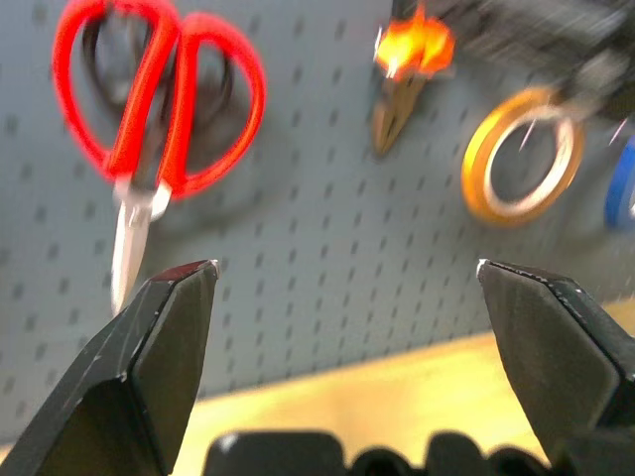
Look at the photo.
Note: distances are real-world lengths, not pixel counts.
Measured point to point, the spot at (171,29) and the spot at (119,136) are 0.052 metres apart.
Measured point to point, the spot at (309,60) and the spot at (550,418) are 0.201 metres apart.
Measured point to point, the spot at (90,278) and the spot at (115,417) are 0.209 metres apart.
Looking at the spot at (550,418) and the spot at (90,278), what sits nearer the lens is the spot at (550,418).
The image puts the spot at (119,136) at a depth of 0.177 metres.
